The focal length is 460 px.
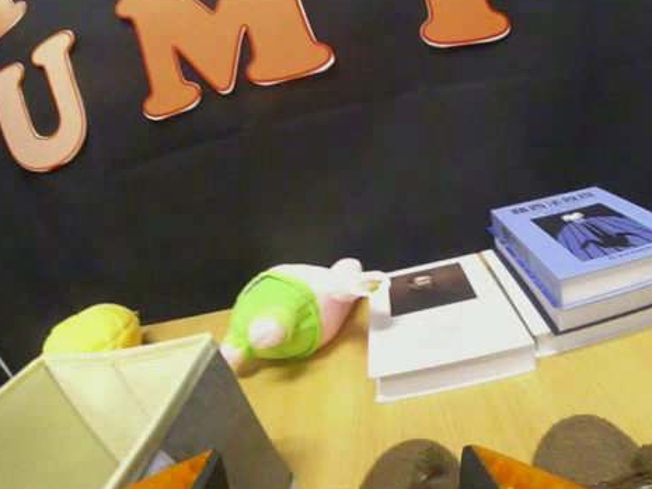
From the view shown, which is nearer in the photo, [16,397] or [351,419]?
[16,397]

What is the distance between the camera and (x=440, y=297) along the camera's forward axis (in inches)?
20.64

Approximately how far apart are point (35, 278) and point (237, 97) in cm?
65.9

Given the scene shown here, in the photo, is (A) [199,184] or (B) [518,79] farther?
(A) [199,184]

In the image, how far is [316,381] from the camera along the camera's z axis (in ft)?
1.59

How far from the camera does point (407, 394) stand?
1.357 feet

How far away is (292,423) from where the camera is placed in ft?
1.37

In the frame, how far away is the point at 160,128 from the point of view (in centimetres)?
77.6

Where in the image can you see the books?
(539, 296)

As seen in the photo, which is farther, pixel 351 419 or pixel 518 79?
pixel 518 79

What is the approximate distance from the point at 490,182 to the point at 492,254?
203 millimetres

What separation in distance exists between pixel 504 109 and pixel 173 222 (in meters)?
0.64

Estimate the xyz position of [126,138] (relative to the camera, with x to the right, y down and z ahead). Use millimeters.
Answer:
(-374, -233, 788)

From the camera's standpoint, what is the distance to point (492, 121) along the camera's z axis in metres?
0.72

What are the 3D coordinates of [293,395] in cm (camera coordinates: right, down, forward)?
(-3.6, 18.6, 46.8)

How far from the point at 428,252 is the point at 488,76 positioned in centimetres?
37.3

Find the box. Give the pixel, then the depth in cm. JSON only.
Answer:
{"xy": [91, 443], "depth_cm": 35.4}

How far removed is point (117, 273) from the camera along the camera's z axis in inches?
34.65

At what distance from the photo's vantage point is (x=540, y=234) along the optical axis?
45.5cm
